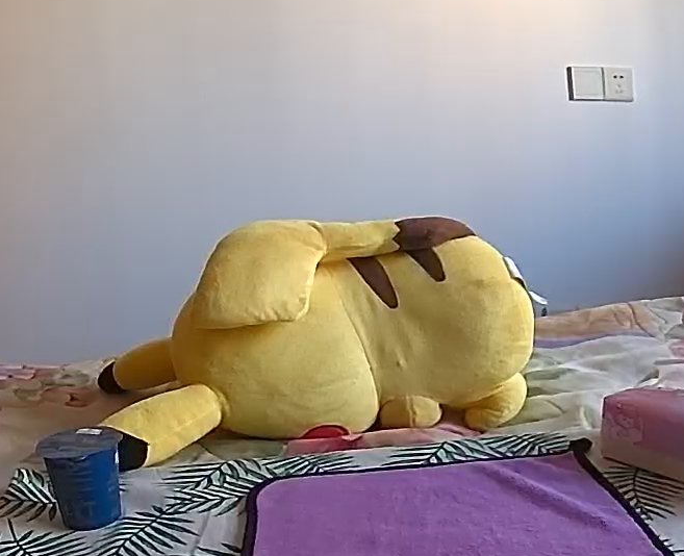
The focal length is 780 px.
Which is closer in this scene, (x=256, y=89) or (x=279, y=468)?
(x=279, y=468)

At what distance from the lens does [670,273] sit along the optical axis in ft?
6.064

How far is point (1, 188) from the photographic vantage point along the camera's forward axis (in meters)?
1.717

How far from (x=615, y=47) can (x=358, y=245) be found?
1272 millimetres

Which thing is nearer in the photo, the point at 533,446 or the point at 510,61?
the point at 533,446

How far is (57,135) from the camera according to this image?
170.7 centimetres

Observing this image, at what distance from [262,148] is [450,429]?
1.108 metres

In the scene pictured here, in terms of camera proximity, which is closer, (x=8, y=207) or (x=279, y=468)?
(x=279, y=468)

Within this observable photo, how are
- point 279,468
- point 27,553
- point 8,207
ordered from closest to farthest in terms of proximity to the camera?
1. point 27,553
2. point 279,468
3. point 8,207

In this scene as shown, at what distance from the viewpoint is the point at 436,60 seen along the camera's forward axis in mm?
1741

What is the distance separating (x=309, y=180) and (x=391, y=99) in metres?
0.266

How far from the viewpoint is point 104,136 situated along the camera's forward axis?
1.718m

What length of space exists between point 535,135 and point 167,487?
55.61 inches

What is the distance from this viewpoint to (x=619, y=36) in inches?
68.99

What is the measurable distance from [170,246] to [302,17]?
61.0 centimetres

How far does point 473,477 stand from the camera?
599 millimetres

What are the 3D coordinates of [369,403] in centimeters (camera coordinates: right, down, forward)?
(2.7, 12.5, 77.2)

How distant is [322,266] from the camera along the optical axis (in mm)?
798

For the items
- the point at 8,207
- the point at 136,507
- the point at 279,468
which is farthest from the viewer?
the point at 8,207

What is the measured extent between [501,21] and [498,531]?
1480mm

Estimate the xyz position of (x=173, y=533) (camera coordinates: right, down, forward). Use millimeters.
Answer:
(-124, 185, 536)

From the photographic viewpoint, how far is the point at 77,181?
1.729 meters

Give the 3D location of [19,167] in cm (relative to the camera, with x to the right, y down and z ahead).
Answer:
(-75.2, -28.1, 171.1)
